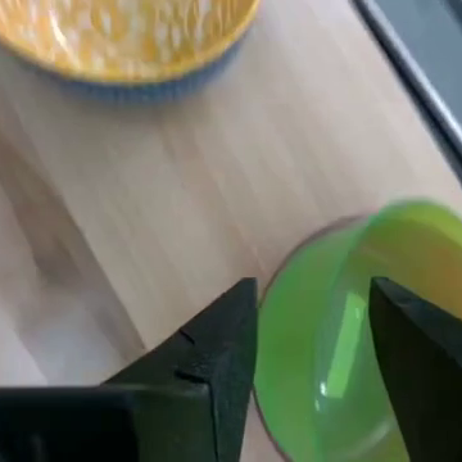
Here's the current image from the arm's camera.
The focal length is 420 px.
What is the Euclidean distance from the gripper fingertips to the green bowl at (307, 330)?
1.8 inches
